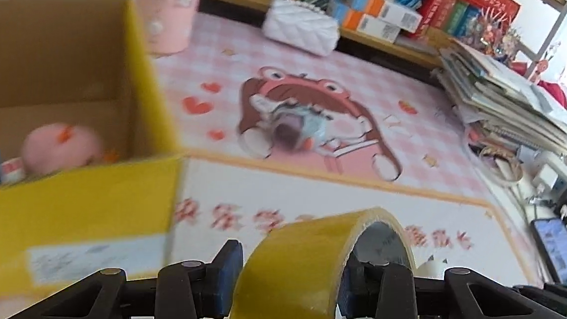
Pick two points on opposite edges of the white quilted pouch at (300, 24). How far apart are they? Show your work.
Physical span: about 12.5 cm
Edge pixels: (267, 13), (338, 38)
Apparent span = sqrt((338 - 267)^2 + (38 - 13)^2) = 75 px
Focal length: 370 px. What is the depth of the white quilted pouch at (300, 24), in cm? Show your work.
Distance from the camera = focal length * physical span / apparent span = 370 * 12.5 / 75 = 61.7 cm
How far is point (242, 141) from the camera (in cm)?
38.8
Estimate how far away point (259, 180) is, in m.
0.353
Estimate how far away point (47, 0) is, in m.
0.252
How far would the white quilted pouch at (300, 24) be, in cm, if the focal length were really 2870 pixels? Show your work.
Distance from the camera = focal length * physical span / apparent span = 2870 * 12.5 / 75 = 478.3 cm
